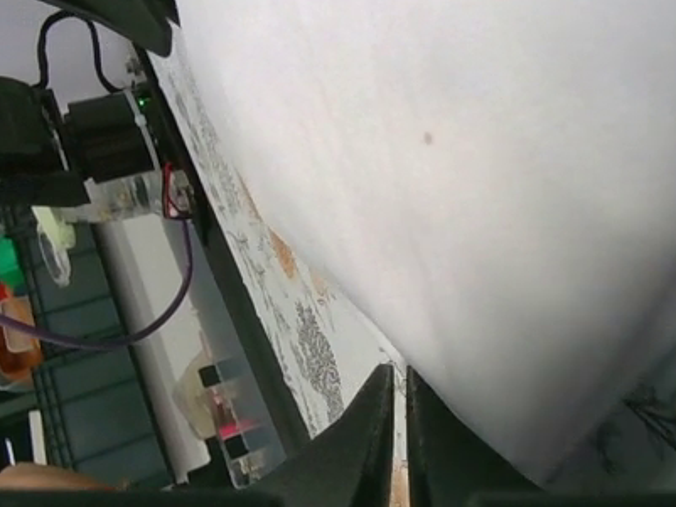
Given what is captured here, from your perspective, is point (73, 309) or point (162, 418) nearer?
point (162, 418)

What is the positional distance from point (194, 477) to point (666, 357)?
1.14 m

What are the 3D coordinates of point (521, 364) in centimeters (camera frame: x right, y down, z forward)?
(2.8, 1.7, 9.9)

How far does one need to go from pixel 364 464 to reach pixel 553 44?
57 millimetres

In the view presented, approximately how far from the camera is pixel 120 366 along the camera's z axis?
2.47 m

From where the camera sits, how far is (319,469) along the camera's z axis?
0.284 feet

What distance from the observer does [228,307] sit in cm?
51.3

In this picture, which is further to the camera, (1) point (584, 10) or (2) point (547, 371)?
(2) point (547, 371)

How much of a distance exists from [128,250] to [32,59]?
6.875 ft

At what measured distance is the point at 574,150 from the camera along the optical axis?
7.4 cm

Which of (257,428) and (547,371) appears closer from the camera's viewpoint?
(547,371)

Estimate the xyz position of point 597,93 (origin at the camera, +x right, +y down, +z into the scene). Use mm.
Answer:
(27, -17, 68)

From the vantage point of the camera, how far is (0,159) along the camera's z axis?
0.45m

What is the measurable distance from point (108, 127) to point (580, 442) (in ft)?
1.50

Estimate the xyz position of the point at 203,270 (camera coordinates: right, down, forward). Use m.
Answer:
(-0.122, 0.016, 0.624)

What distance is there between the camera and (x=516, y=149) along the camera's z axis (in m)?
0.08

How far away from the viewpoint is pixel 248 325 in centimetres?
44.0

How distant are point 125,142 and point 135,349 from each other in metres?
2.17

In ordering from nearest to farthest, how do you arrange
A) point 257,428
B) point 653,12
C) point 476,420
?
point 653,12 < point 476,420 < point 257,428

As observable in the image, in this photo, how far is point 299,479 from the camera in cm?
8.3

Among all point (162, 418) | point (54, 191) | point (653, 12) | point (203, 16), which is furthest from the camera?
point (162, 418)

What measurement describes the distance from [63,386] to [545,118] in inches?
101.95

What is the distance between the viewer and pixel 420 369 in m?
0.13
